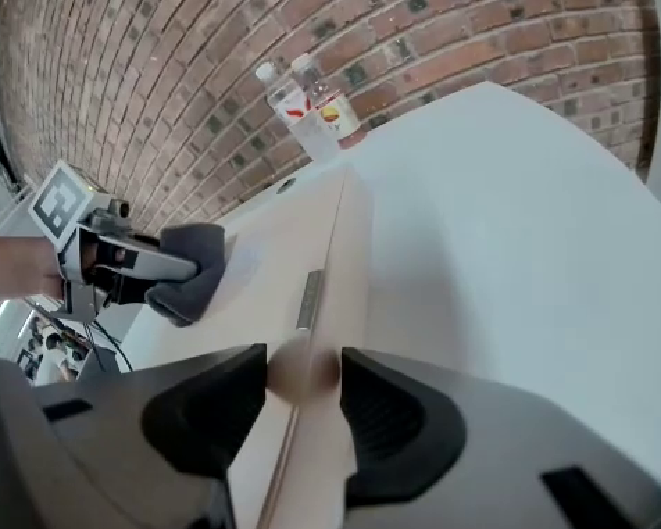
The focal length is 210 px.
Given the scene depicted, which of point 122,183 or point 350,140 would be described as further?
point 122,183

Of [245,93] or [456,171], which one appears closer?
[456,171]

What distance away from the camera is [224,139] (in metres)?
0.464

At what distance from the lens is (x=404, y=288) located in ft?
0.587

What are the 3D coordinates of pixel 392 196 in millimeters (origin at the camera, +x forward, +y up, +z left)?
(251, 83, -78)

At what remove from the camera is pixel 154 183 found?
0.608 meters

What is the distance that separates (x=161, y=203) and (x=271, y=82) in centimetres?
73.0

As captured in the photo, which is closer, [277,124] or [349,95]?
[349,95]

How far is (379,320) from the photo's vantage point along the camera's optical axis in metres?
0.176

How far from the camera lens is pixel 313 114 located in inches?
13.37

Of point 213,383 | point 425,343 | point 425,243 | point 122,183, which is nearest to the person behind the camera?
point 213,383

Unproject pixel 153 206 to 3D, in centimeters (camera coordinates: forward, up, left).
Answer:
(71.1, 24.7, 77.8)

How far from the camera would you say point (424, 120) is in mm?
305

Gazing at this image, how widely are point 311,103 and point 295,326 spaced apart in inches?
15.88

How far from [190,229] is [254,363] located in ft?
0.573

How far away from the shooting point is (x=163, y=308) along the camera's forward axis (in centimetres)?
17.0

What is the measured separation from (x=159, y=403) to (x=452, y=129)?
382 millimetres

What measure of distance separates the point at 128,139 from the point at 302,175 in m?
0.663

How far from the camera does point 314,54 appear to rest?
0.981 feet

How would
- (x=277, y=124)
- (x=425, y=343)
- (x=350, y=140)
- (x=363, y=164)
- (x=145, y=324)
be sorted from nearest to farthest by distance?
1. (x=425, y=343)
2. (x=363, y=164)
3. (x=350, y=140)
4. (x=277, y=124)
5. (x=145, y=324)

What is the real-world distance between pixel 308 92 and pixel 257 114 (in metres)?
0.165

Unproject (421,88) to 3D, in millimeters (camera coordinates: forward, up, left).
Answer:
(330, 348, -197)

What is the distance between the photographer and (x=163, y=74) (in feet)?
1.000
